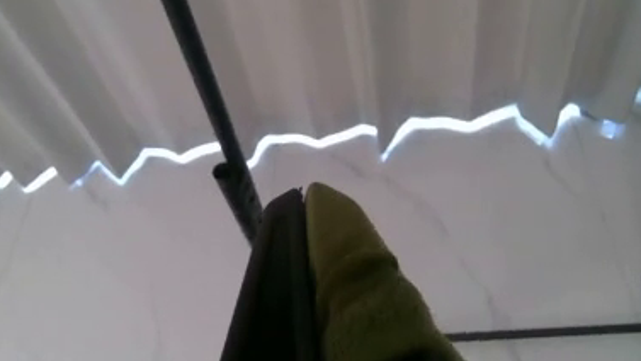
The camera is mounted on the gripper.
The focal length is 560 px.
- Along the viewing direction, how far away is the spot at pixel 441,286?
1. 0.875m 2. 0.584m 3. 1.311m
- 3
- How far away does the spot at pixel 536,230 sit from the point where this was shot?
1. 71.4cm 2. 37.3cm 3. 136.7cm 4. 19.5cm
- 3
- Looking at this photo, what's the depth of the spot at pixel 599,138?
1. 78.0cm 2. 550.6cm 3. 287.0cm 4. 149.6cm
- 4
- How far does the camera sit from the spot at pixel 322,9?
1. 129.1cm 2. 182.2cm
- 1
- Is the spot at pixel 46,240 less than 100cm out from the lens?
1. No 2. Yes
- 1
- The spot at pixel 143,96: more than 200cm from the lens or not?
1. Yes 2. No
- 2
